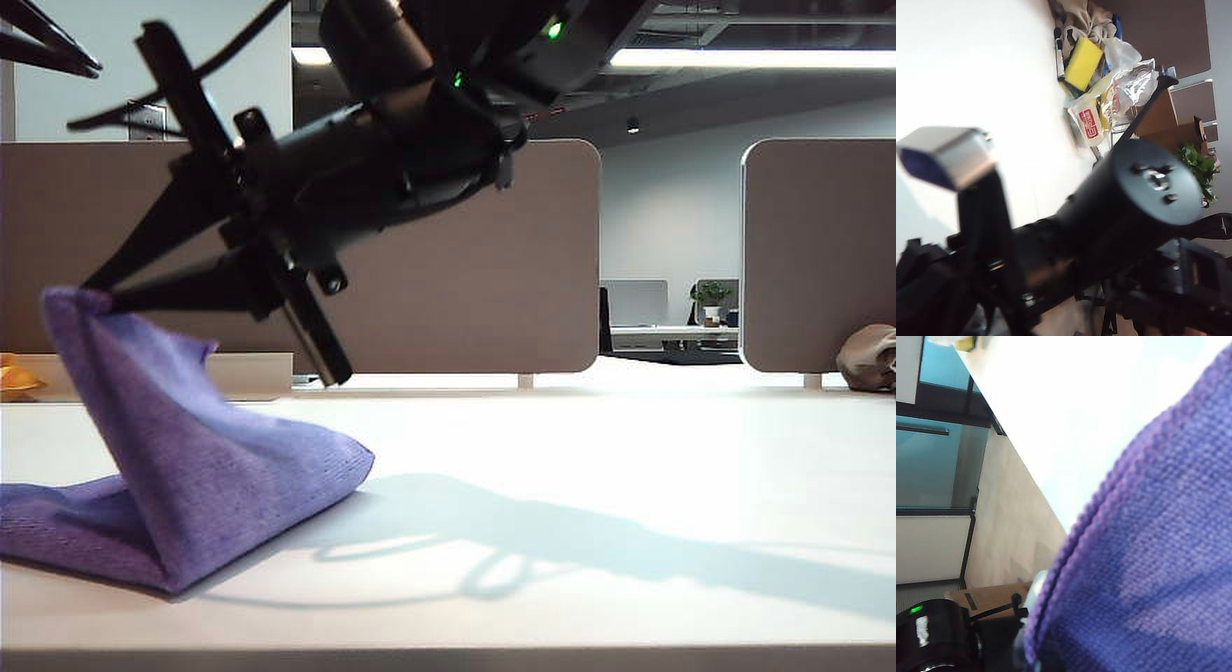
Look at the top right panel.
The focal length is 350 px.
Q: What depth does the camera see the yellow sponge located at [1084, 63] at? (in cm)
A: About 82.8 cm from the camera.
Q: Along whichever side is longest, how long is the yellow sponge located at [1084, 63]? (in cm)
A: 10.8 cm or so.
